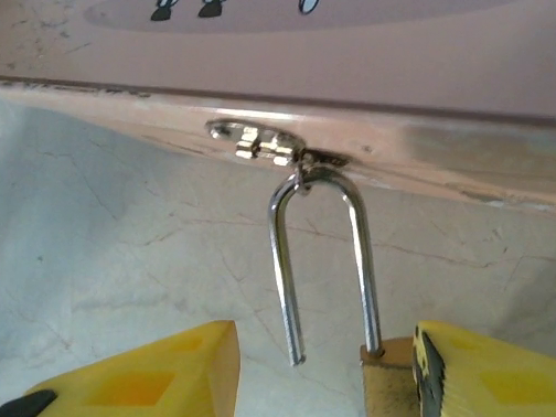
Q: Seen in this image, does the padlock at x=387, y=374 lie left or right of the gripper?
A: right
Q: On screen, relative to the padlock at x=387, y=374, is the silver shackle at x=305, y=179 up or down?
A: up
